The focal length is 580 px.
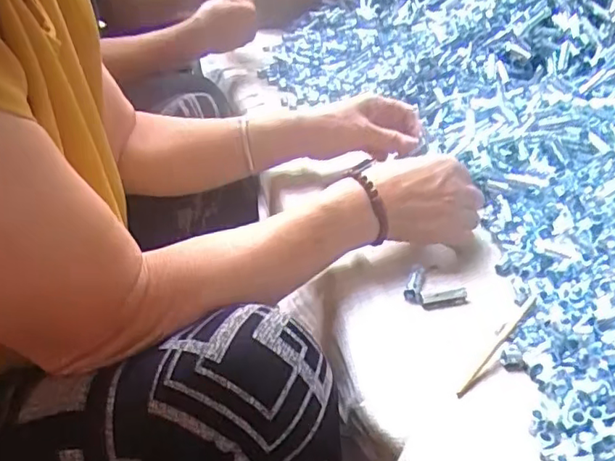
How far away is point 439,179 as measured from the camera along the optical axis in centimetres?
48.7

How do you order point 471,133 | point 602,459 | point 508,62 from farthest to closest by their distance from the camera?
point 508,62
point 471,133
point 602,459

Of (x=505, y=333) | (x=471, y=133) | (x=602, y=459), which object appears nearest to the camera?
(x=602, y=459)

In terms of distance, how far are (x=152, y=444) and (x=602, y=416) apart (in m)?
0.263

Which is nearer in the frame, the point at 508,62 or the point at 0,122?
the point at 0,122

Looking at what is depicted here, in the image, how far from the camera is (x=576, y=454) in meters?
0.329

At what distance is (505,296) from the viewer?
0.464 m

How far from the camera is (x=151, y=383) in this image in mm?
341

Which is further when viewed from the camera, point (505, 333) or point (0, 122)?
point (505, 333)

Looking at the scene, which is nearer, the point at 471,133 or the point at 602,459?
the point at 602,459

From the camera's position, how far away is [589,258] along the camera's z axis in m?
0.454

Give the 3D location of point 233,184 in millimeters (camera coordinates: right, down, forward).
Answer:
(-84, -52, 656)

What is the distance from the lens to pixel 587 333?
1.296ft

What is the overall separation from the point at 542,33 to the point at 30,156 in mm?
685

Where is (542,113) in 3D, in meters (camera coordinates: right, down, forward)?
(0.262, -0.130, 0.641)

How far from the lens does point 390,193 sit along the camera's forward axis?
1.560ft

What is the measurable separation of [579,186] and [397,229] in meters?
0.187

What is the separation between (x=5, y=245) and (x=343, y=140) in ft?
1.202

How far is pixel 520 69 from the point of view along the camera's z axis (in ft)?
2.459

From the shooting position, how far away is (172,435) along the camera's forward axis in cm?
32.9

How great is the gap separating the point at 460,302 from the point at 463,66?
42.9 centimetres

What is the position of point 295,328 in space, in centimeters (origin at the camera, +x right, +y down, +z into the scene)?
(-0.8, 6.2, 36.4)

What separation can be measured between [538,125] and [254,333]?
434 mm
